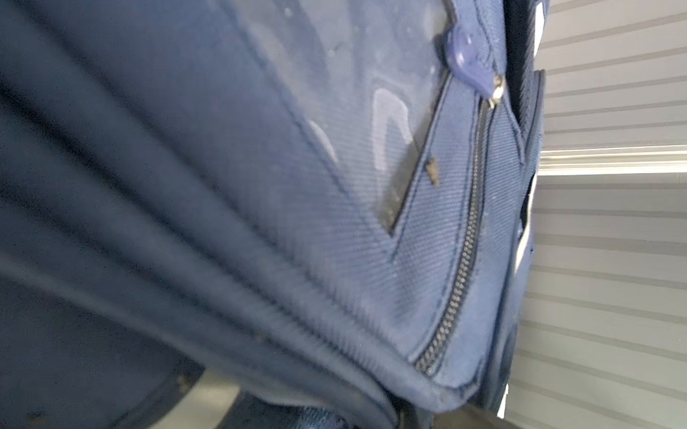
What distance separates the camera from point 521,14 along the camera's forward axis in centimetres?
15.8

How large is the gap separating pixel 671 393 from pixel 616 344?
0.310 feet

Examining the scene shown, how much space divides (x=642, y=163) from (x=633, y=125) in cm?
9.9

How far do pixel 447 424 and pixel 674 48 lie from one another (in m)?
0.571

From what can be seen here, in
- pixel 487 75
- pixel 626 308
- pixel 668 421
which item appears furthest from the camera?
pixel 626 308

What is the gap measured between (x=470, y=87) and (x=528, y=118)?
0.056m

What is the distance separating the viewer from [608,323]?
21.65 inches

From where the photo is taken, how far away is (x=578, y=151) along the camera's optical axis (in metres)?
0.656

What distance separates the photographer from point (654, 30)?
1.285ft

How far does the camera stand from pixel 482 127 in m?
0.123

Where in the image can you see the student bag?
(217, 160)

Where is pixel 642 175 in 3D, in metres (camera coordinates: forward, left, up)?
(0.593, -0.596, 0.074)

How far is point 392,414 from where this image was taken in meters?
0.082

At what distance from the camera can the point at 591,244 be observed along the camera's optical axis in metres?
0.612

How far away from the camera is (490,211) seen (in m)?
0.122

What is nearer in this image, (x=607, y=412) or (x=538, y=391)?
(x=607, y=412)

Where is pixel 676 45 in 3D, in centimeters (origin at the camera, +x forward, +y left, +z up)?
(39.6, -44.5, 21.2)

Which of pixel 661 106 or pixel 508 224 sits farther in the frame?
pixel 661 106
